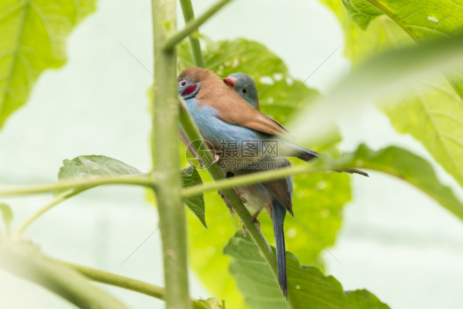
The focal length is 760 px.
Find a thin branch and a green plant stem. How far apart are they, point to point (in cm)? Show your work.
Thin branch: pixel (118, 280), depth ≈ 42.1 cm
Green plant stem: pixel (234, 201), depth ≈ 49.7 cm
Offset across the image ≈ 7.6 cm
Depth offset = 49.7 - 42.1 = 7.6 cm
Distance = sqrt(offset across the image^2 + depth offset^2) = sqrt(7.6^2 + 7.6^2) = 10.7 cm
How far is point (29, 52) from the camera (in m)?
0.646
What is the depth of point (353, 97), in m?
0.323
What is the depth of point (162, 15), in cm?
44.6
